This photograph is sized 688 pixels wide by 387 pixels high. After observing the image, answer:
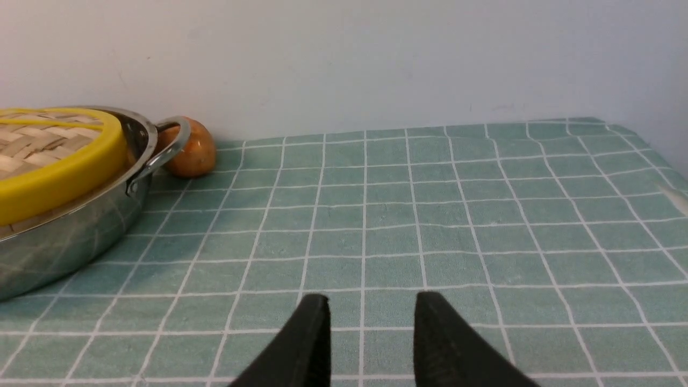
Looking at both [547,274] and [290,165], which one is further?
[290,165]

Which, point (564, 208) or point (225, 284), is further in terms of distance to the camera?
point (564, 208)

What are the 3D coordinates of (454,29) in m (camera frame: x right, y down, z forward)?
(0.108, -0.186, 0.526)

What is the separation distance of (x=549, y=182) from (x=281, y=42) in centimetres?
31.7

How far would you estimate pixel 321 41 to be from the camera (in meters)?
0.534

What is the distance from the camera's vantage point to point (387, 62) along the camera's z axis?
0.548m

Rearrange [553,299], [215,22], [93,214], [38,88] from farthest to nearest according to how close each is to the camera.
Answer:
1. [38,88]
2. [215,22]
3. [93,214]
4. [553,299]

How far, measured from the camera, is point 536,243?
1.313 ft

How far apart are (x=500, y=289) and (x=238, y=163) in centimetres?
33.5

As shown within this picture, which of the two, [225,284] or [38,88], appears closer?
[225,284]

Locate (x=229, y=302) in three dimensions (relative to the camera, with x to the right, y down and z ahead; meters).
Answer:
(-0.094, 0.075, 0.368)

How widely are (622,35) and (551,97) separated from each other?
0.092 metres

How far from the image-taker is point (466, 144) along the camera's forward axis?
1.824 ft

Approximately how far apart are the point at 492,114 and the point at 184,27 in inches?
14.24

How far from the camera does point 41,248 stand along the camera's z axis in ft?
1.173

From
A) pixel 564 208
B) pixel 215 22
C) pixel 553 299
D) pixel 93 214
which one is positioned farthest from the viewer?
pixel 215 22

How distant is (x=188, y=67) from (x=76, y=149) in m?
0.188

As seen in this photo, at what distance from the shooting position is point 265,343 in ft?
1.088

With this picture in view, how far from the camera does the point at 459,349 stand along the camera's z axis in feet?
0.284

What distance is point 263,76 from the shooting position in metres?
0.559

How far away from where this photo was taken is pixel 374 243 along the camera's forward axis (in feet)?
1.366

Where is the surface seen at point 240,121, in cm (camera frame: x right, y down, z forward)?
(-13.8, -9.8, 59.1)

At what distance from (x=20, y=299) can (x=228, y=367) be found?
0.193m
